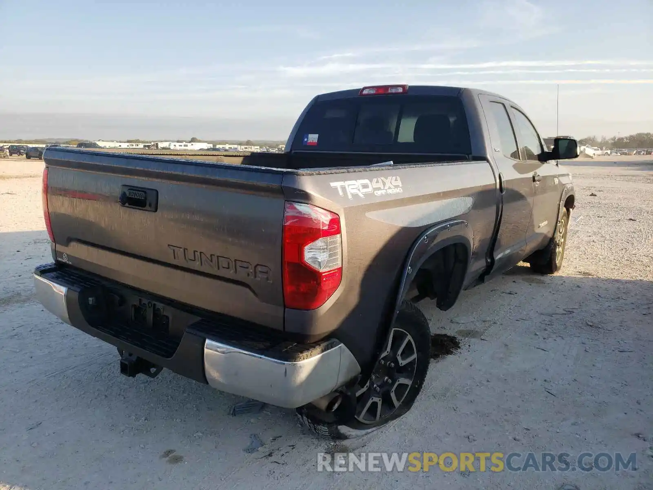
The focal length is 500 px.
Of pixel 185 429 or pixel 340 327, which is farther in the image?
pixel 185 429

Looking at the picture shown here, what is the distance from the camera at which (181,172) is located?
2.43 meters

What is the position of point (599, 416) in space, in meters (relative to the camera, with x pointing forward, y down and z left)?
(3.23, 1.10, -1.75)

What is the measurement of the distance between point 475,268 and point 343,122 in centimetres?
191

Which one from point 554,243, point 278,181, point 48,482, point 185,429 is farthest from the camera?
point 554,243

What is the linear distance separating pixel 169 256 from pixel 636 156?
88435mm

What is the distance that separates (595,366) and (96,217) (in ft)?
12.2

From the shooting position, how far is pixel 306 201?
214 cm

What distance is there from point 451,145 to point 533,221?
58.9 inches

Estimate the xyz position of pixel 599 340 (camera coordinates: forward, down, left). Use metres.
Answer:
(4.41, 0.84, -2.39)

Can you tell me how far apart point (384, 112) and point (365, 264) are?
249cm

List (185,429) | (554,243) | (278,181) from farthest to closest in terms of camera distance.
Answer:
(554,243) > (185,429) > (278,181)

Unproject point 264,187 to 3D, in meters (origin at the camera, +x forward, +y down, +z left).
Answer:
(2.18, -0.25, 0.27)

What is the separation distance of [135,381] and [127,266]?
117 cm

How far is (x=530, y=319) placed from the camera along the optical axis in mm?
4902

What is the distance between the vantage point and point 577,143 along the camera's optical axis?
17.0 ft

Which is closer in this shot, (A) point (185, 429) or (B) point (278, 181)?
(B) point (278, 181)

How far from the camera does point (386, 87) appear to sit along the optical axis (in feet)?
15.0

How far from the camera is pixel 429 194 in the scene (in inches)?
117

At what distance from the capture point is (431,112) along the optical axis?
4273mm

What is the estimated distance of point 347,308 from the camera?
238 cm

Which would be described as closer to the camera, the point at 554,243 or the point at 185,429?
the point at 185,429

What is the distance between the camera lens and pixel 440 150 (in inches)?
165
